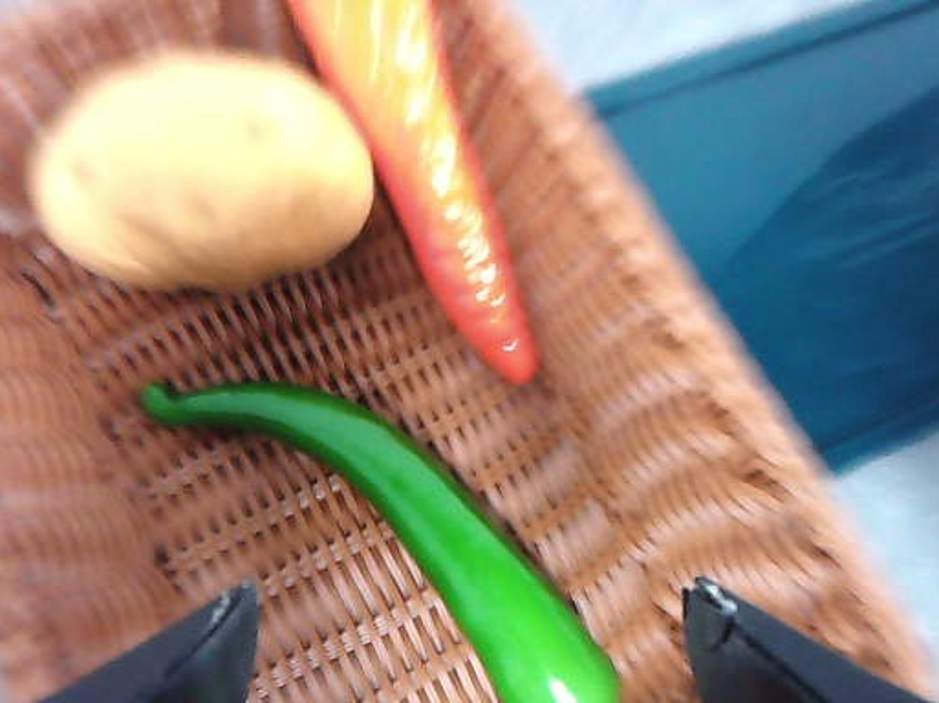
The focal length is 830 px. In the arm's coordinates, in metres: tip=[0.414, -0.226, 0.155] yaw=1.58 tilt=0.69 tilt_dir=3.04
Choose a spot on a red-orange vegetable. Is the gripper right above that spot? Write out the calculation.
Red-orange vegetable: pixel (427, 165)
Where the gripper would land: (440, 660)
Gap right in the picture ≈ -0.007 m
Gap up in the picture ≈ 0.142 m
Picture right, in the arm's axes = (cos(yaw), sin(yaw)) = (cos(1.58), sin(1.58)) = (-0.009, 1.000)
Picture up, in the arm's axes = (-sin(yaw), cos(yaw)) = (-1.000, -0.009)
Move = gap right * picture right + gap up * picture up = -0.007 * (-0.009, 1.000) + 0.142 * (-1.000, -0.009) = (-0.142, -0.008) m
New position = tip + move = (0.414, -0.226) + (-0.142, -0.008) = (0.272, -0.234) m
Distance to move = sqrt((-0.142)^2 + (-0.008)^2) = 0.142 m
Lined up (within 0.02 m)? 0.142 >= 0.02, so no
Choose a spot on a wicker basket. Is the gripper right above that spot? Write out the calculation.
Wicker basket: pixel (681, 476)
Where the gripper would land: (440, 660)
Gap right in the picture ≈ 0.069 m
Gap up in the picture ≈ 0.050 m
Picture right, in the arm's axes = (cos(yaw), sin(yaw)) = (cos(1.58), sin(1.58)) = (-0.009, 1.000)
Picture up, in the arm's axes = (-sin(yaw), cos(yaw)) = (-1.000, -0.009)
Move = gap right * picture right + gap up * picture up = 0.069 * (-0.009, 1.000) + 0.050 * (-1.000, -0.009) = (-0.051, 0.069) m
New position = tip + move = (0.414, -0.226) + (-0.051, 0.069) = (0.363, -0.157) m
Distance to move = sqrt((-0.051)^2 + 0.069^2) = 0.086 m
Lined up (within 0.02 m)? 0.086 >= 0.02, so no
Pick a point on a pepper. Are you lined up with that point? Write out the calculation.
Pepper: pixel (427, 531)
Where the gripper would land: (440, 660)
Gap right in the picture ≈ -0.005 m
Gap up in the picture ≈ 0.033 m
Picture right, in the arm's axes = (cos(yaw), sin(yaw)) = (cos(1.58), sin(1.58)) = (-0.009, 1.000)
Picture up, in the arm's axes = (-sin(yaw), cos(yaw)) = (-1.000, -0.009)
Move = gap right * picture right + gap up * picture up = -0.005 * (-0.009, 1.000) + 0.033 * (-1.000, -0.009) = (-0.033, -0.005) m
New position = tip + move = (0.414, -0.226) + (-0.033, -0.005) = (0.381, -0.231) m
Distance to move = sqrt((-0.033)^2 + (-0.005)^2) = 0.033 m
Lined up (within 0.02 m)? 0.033 >= 0.02, so no
